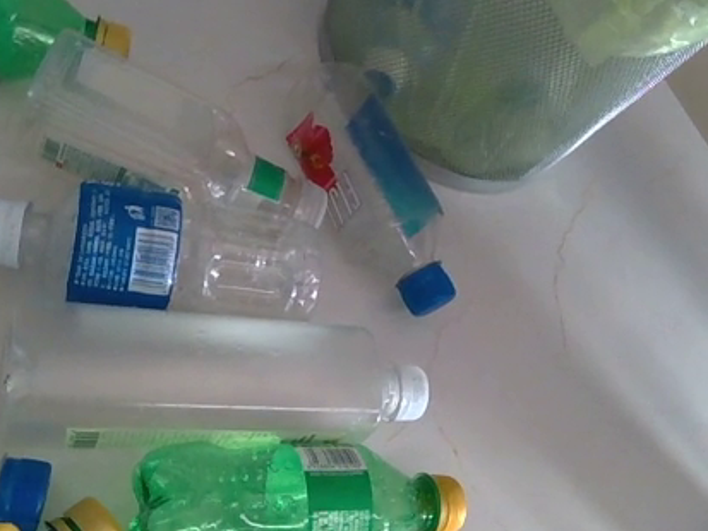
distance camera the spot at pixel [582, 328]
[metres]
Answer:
0.485 m
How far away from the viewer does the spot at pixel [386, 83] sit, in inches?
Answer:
17.5 in
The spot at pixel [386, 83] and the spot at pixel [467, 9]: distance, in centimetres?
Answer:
8.1 cm
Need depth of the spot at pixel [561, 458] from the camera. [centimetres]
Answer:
42.4 cm
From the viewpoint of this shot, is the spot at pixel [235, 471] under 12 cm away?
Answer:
no
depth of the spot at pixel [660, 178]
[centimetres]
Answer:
61.1 cm
